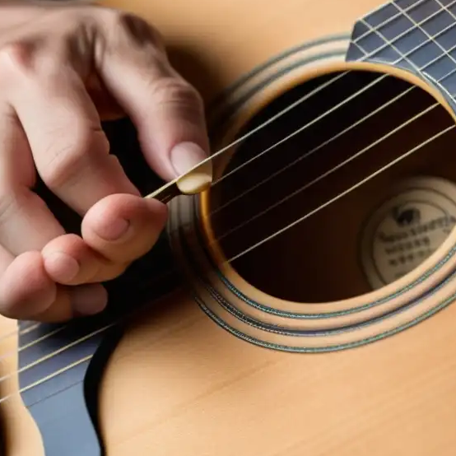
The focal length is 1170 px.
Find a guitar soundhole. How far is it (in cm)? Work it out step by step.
Location: (340, 189)
Edge pixels: (221, 258), (453, 123)
Apparent size = √((453 - 221)² + (258 - 123)²) = 268 px
True size ≈ 10.0 cm
Distance from the camera = focal length × true size / apparent size = 1170 × 10.0 / 268 = 43.7 cm
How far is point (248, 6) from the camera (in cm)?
42.6
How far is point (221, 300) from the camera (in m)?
0.39
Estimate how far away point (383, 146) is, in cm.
44.0
